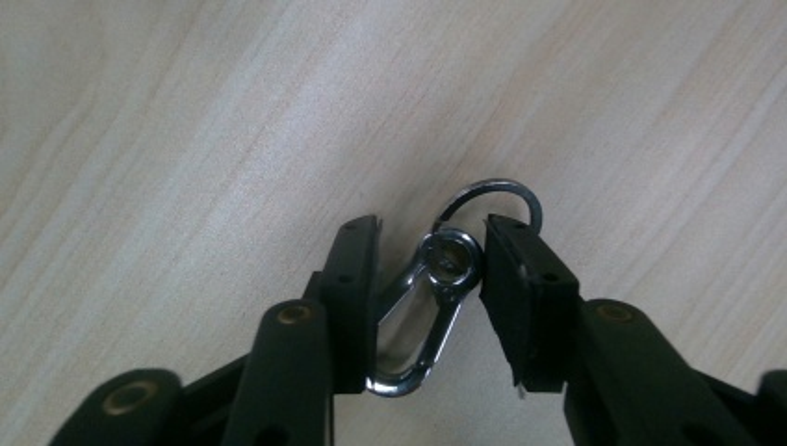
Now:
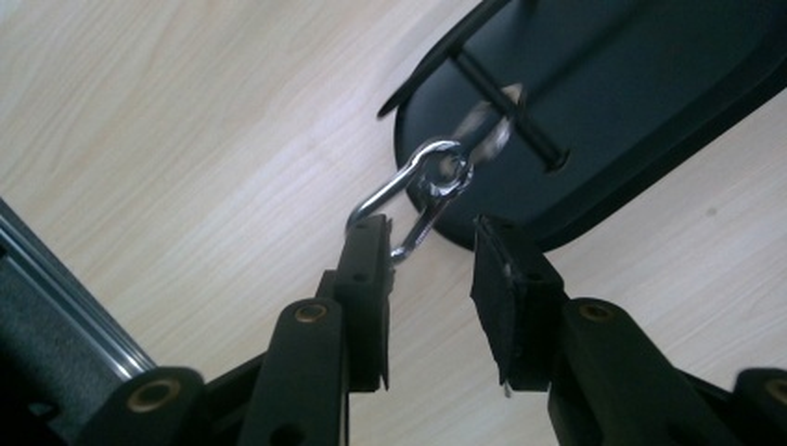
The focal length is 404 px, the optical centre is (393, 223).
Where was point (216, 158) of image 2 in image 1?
out of view
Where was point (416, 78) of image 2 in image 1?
out of view
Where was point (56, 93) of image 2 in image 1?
out of view
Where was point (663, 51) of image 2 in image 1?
out of view
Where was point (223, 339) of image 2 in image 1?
out of view
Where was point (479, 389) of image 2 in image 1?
hidden
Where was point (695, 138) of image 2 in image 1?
out of view
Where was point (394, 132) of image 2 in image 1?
out of view
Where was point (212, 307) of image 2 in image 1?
out of view
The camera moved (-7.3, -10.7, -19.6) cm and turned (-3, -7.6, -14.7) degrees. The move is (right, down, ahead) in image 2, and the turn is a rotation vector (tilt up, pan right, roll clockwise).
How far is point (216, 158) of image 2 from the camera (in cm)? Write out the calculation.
In image 1: out of view, so can't triangulate
Depth ≈ 29.7 cm
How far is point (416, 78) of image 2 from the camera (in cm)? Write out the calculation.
In image 1: out of view, so can't triangulate
Depth ≈ 27.0 cm
